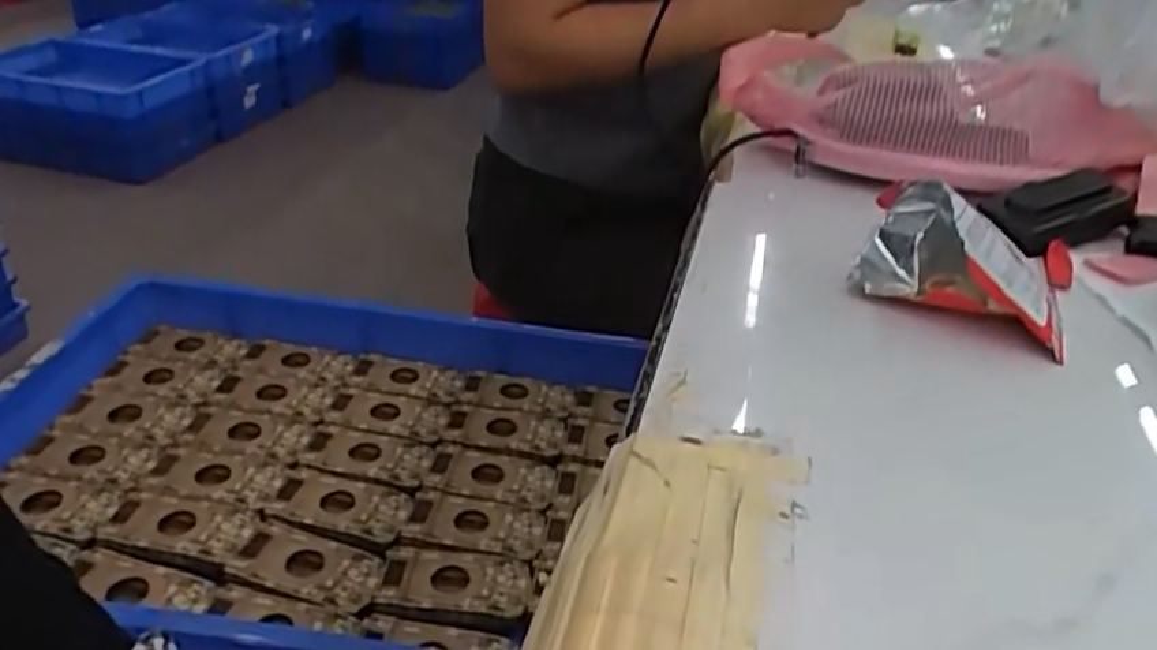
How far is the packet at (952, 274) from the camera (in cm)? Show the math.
Edges: (849, 272), (1065, 349)
Real size ≈ 12.8 cm
Size in the image = sqrt((1065 - 849)^2 + (349 - 272)^2) = 229 px
Focal length ≈ 860 px
Distance from the camera = focal length * real size / size in the image = 860 * 12.8 / 229 = 48.1 cm
